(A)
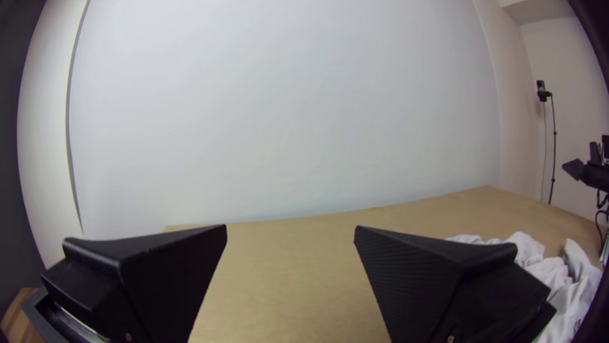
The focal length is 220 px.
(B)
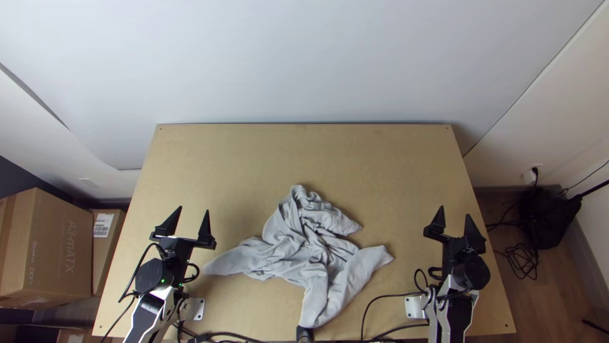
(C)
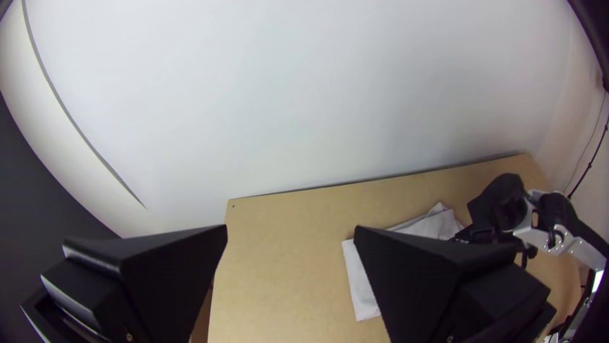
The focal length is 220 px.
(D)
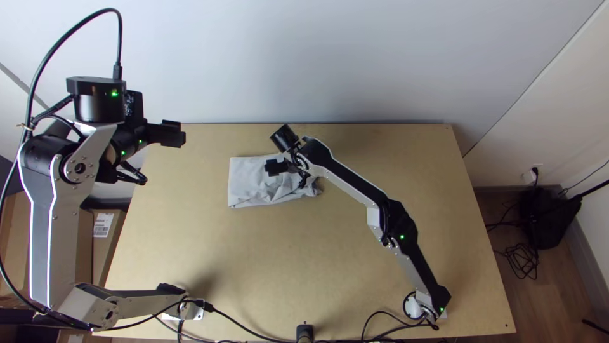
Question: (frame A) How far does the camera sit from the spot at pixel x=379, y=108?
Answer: 58.8 cm

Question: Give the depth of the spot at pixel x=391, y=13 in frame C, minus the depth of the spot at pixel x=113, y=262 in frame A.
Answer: 25.1 cm

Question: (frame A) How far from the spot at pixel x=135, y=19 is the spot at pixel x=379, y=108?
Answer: 81.2 cm

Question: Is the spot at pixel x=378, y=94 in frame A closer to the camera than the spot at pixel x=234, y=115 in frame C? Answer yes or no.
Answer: No

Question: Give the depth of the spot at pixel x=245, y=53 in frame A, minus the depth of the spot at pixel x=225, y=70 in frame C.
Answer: 12.2 cm

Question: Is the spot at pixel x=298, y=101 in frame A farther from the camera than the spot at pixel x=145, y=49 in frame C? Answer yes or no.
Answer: Yes

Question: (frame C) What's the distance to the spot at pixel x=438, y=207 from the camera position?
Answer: 47.3 cm

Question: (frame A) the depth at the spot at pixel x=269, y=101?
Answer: 53.8 cm

